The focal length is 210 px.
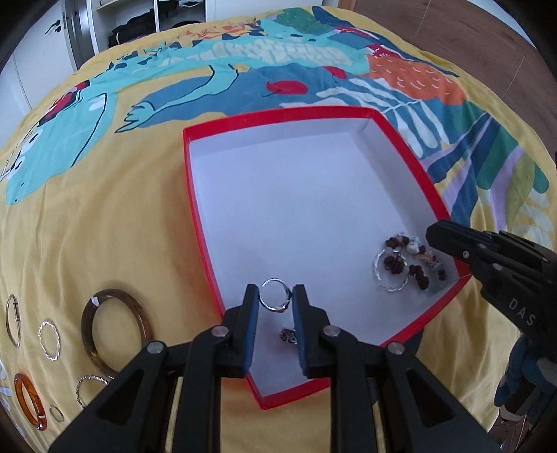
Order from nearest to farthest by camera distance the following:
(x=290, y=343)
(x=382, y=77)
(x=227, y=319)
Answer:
(x=227, y=319) < (x=290, y=343) < (x=382, y=77)

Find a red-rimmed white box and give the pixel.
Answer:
(190,167)

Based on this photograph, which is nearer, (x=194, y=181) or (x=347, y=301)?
(x=347, y=301)

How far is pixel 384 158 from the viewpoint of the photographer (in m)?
0.202

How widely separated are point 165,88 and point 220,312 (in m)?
0.340

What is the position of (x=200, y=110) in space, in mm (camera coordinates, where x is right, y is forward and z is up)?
(-92, 218, 151)

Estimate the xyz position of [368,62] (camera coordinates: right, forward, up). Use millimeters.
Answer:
(228, 359, 424)

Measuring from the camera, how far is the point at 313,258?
0.160 m

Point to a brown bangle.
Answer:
(117,329)

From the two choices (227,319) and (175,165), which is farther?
(175,165)

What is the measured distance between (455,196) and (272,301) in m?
0.262

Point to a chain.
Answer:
[89, 383]

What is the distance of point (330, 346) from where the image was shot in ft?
0.237

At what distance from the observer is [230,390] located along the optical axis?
114mm

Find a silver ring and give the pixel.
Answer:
(275, 299)

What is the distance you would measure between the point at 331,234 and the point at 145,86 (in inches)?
15.11

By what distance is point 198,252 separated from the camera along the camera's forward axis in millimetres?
150

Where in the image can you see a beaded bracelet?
(414, 263)

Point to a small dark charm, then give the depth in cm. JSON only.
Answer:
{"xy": [288, 335], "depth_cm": 12.8}

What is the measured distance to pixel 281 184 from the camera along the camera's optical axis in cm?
18.1

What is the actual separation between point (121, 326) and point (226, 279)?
0.310 ft

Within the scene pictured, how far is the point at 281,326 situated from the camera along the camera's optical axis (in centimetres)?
13.5

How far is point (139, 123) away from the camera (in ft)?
0.680
